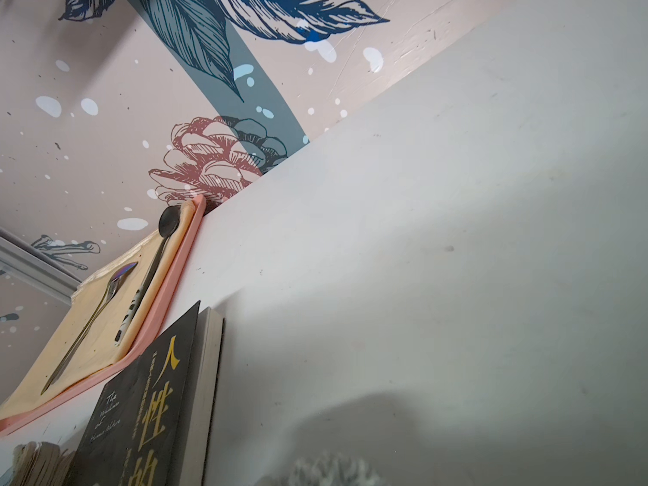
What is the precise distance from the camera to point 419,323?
0.118 meters

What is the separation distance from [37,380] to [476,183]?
52.0 centimetres

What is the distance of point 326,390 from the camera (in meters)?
0.125

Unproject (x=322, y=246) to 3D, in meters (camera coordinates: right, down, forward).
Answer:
(-0.002, 0.002, 0.186)

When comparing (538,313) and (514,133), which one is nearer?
(538,313)

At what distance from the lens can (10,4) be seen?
0.880 ft

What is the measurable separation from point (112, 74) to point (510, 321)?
43.3cm

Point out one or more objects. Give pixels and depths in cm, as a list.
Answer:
- black book (149, 405): 15.9 cm

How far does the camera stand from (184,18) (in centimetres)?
28.4

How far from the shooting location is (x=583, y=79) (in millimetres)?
149

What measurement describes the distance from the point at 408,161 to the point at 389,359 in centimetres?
12.0

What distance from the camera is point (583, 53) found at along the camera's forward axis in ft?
0.532

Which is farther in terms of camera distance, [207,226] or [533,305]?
[207,226]

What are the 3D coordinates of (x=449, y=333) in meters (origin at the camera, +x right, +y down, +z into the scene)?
(0.044, 0.030, 0.111)

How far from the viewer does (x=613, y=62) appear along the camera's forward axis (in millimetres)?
146

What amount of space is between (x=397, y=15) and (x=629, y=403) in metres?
0.305

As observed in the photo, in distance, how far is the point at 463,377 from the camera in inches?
4.05
